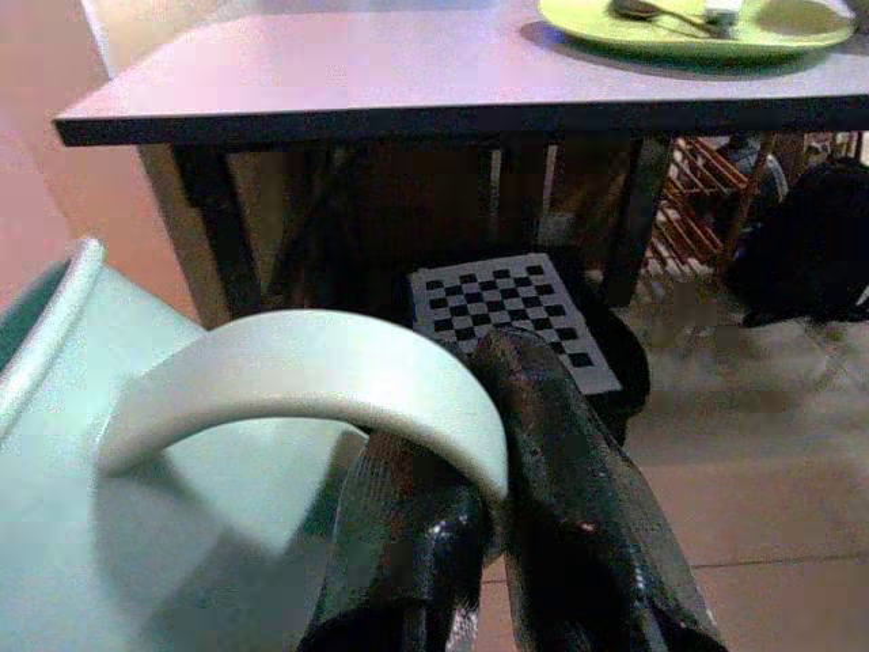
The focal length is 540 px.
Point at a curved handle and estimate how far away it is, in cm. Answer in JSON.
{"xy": [348, 367], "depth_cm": 6.2}
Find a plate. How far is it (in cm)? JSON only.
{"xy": [774, 27], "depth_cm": 43.1}
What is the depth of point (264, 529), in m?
0.10
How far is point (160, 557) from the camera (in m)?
0.08
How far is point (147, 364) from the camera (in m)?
0.09
